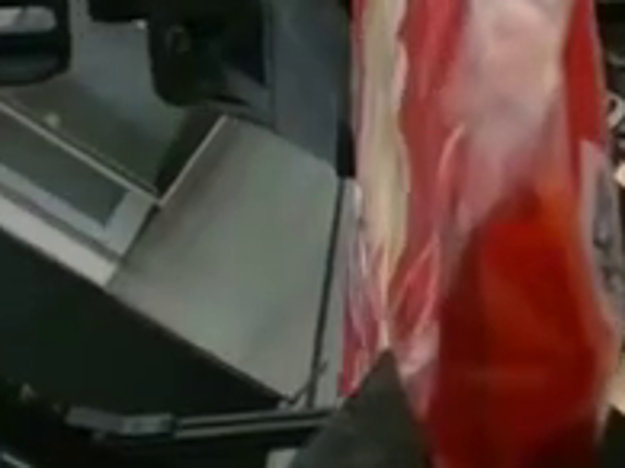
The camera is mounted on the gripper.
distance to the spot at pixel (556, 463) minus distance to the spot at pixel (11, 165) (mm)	-4964
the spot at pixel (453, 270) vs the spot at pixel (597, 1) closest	spot at pixel (453, 270)
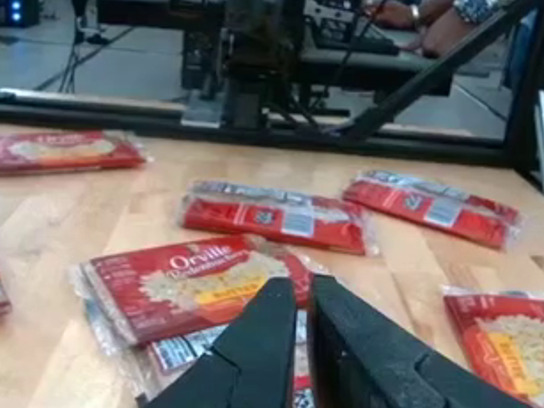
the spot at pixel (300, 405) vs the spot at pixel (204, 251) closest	spot at pixel (300, 405)
